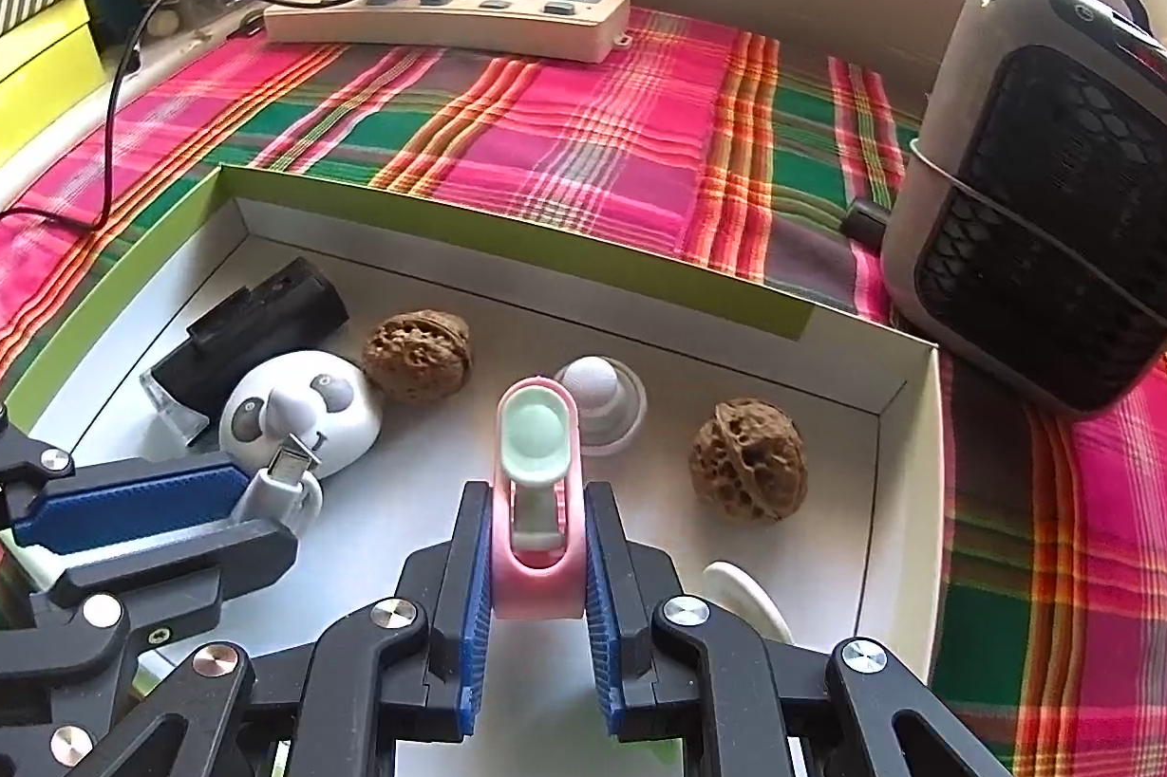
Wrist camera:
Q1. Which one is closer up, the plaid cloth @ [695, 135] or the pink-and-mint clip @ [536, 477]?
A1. The pink-and-mint clip.

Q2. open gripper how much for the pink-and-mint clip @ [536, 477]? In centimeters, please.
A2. 1.7 cm.

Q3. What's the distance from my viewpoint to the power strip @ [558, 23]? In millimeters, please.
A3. 290 mm.

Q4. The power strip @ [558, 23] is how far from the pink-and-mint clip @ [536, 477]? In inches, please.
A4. 10.8 in.

